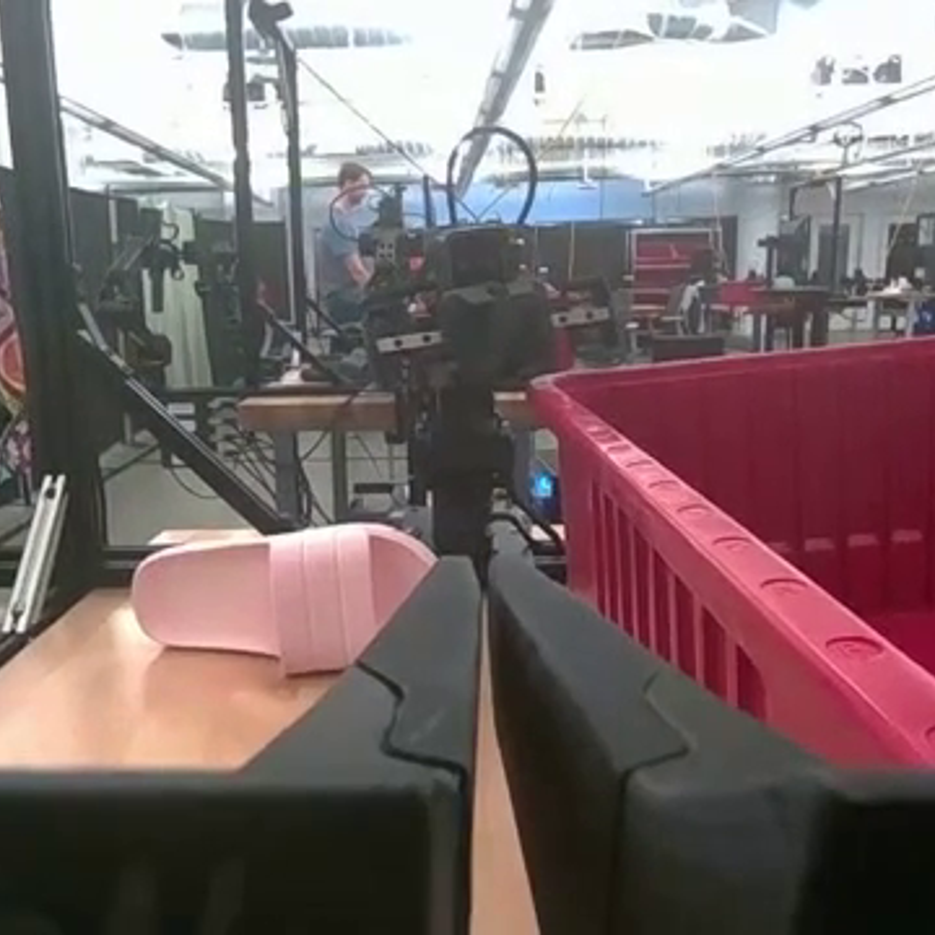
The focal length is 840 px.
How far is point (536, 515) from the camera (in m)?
0.81
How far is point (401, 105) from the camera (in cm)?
520.6
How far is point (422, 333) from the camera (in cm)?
61.5
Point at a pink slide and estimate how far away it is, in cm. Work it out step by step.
Position in the image: (292, 596)
Edge pixels: (278, 536), (296, 675)
Apparent span = sqrt((296 - 278)^2 + (675 - 536)^2) = 140 px
True span ≈ 10.1 cm
Distance from the camera = focal length * true span / apparent span = 840 * 10.1 / 140 = 60.6 cm
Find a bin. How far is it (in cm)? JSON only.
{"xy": [905, 531], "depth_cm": 62.6}
